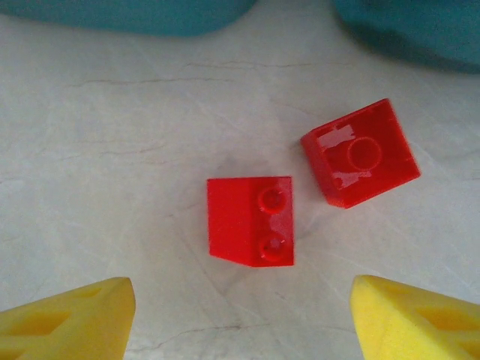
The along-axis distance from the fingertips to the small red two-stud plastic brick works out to 17 millimetres.
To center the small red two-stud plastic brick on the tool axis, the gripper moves 4 millimetres right and 15 millimetres up.
